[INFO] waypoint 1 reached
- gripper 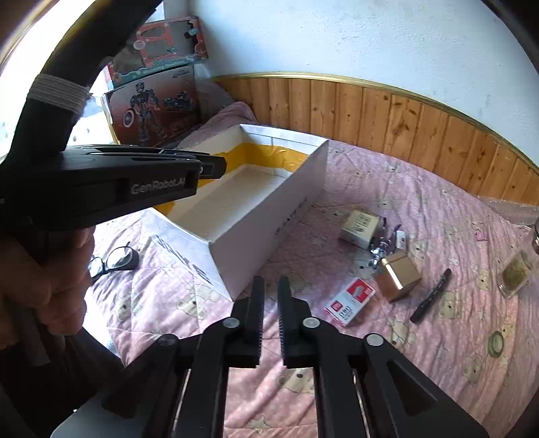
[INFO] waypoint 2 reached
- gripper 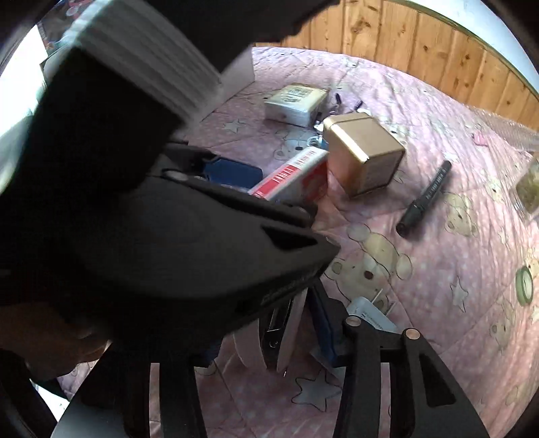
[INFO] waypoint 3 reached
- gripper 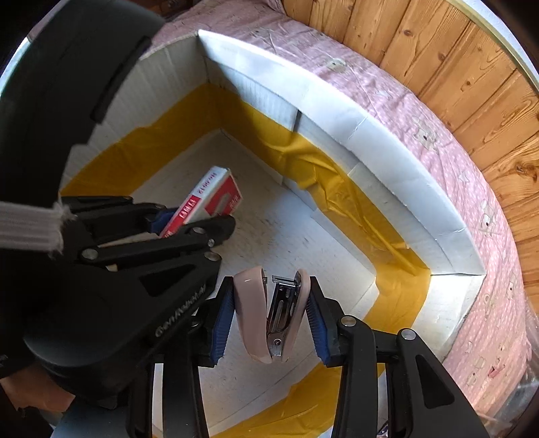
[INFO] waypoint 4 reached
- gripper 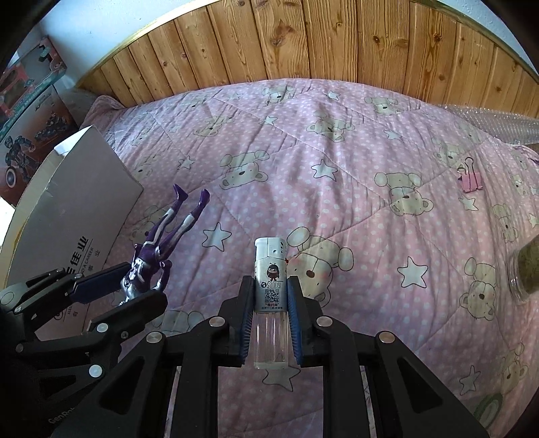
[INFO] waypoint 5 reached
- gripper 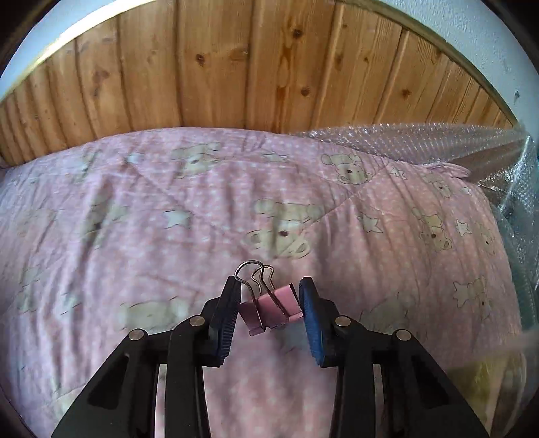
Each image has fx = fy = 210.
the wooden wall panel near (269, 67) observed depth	0.193 meters
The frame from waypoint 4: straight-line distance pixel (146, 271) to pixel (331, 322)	0.113 meters
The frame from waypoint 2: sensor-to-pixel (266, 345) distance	0.101 meters
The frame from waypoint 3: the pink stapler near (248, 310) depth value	0.100 meters
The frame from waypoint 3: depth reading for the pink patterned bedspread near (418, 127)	0.220 meters
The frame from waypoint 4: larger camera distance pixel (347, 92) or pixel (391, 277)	pixel (347, 92)
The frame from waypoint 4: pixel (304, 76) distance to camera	0.322 meters
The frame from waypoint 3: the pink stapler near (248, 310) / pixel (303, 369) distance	0.113 meters
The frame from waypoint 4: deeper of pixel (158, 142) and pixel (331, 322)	pixel (158, 142)
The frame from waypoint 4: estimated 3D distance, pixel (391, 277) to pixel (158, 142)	0.382 meters
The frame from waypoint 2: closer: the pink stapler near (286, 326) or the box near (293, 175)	the pink stapler
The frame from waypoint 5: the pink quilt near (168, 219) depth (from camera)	0.163 meters
